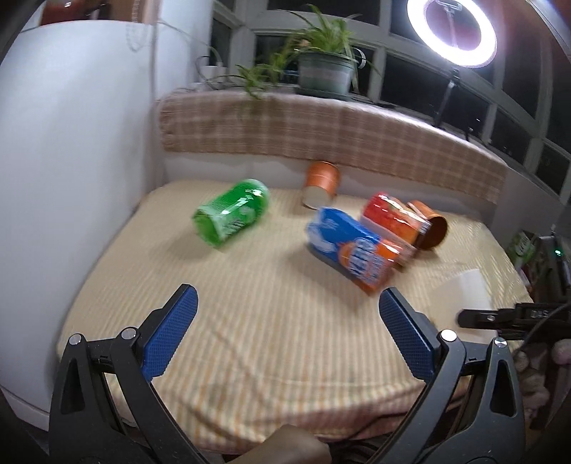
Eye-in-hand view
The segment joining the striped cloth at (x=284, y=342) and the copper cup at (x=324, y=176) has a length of 29.3 cm.
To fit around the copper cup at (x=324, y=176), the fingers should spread 5.9 cm.
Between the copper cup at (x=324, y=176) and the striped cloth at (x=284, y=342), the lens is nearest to the striped cloth.
